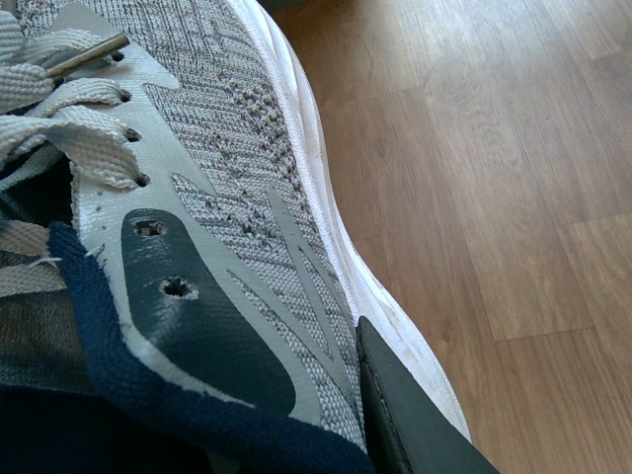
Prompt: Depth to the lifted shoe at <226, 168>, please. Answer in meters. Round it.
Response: I'd say 0.09 m.

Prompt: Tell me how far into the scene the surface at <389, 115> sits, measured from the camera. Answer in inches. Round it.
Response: Roughly 25 in.

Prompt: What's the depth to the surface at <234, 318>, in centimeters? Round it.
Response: Somewhere near 6 cm.

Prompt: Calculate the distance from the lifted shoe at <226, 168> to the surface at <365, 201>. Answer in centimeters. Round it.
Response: About 51 cm.

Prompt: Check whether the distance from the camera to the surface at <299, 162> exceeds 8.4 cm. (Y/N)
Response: Y

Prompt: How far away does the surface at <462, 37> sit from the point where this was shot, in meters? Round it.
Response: Approximately 0.63 m.

